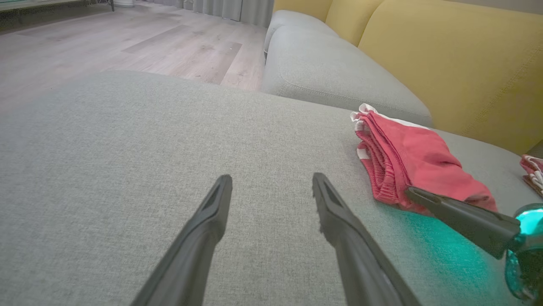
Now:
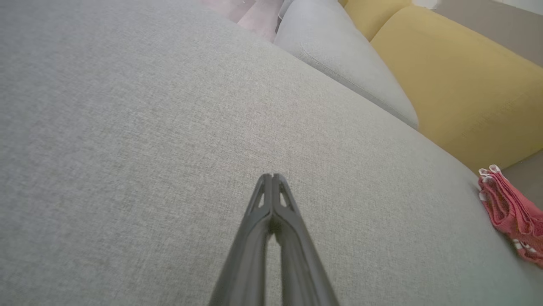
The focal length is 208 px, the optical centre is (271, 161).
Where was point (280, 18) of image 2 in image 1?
[266, 52]
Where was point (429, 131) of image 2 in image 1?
[444, 118]
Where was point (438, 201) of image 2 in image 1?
hidden
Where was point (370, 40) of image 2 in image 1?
[357, 44]
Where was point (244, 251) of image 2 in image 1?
on the gripper
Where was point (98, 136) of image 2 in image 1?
[50, 265]
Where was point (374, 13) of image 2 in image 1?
[354, 18]
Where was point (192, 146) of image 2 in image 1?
[144, 247]
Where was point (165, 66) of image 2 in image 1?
[121, 162]
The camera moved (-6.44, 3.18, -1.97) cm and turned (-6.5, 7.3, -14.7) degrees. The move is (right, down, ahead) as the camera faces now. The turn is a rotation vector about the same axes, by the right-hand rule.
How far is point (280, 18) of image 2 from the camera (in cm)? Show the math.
In image 1: (266, 52)
Lens distortion: small
Corrected for the turn = (266, 52) rotated by (6.5, -7.3, 14.7) degrees = (271, 19)
Parallax in x = 271 − 280 = -9 px, too small to triangulate
Estimated depth ≈ 156.4 cm
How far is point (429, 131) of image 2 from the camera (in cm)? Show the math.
In image 1: (444, 118)
Lens distortion: too large to triangulate
Estimated depth ≈ 76.3 cm
